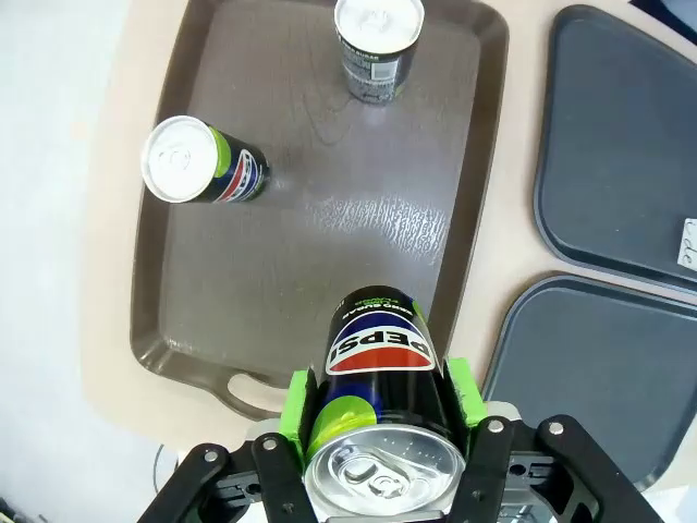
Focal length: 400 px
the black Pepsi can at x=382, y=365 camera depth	12.7 cm
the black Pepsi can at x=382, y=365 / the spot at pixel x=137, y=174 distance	31.9 cm
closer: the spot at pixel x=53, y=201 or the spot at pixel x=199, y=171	the spot at pixel x=199, y=171
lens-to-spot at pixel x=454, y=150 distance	31.7 cm
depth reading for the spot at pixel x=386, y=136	31.7 cm
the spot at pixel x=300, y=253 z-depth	33.7 cm
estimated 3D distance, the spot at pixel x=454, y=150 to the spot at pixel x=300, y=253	15.9 cm
